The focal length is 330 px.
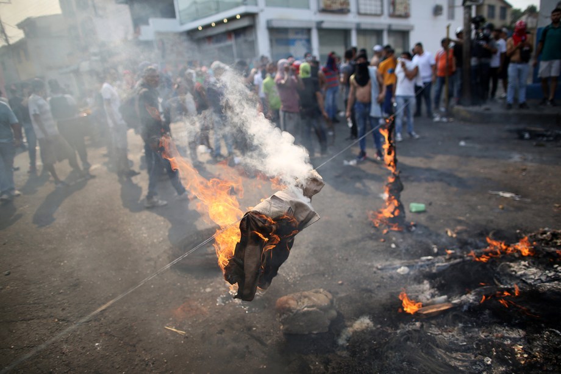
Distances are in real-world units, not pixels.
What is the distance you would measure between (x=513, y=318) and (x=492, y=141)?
6526mm

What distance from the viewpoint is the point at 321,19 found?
19.7 metres

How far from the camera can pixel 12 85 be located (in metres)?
9.95

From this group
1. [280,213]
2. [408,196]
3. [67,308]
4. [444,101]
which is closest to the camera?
[280,213]

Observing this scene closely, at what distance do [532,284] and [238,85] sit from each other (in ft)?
18.2

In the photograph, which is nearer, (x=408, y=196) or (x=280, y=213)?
(x=280, y=213)

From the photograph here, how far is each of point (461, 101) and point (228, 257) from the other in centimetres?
1097

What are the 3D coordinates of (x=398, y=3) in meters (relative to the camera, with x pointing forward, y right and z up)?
(23.67, 8.57, 13.33)

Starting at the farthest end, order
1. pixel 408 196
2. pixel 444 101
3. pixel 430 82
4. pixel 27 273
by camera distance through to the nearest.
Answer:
pixel 444 101 → pixel 430 82 → pixel 408 196 → pixel 27 273

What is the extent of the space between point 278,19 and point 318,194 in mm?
14934

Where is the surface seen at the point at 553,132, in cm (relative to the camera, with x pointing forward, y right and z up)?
(805, 674, 135)

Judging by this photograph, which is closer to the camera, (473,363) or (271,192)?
(473,363)

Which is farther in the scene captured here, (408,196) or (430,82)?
(430,82)

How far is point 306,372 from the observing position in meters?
2.64

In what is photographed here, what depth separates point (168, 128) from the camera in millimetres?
5961

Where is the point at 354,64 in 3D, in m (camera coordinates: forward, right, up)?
(8.13, 1.85, 3.04)

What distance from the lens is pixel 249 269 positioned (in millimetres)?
2398

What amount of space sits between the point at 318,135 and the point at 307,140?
1.03 feet

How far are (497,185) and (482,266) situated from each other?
2.77 metres

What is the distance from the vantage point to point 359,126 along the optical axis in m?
7.35

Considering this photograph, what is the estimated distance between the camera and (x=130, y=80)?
991 cm

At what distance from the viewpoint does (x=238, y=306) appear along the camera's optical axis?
3.40 metres

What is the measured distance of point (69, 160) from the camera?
7.57 m
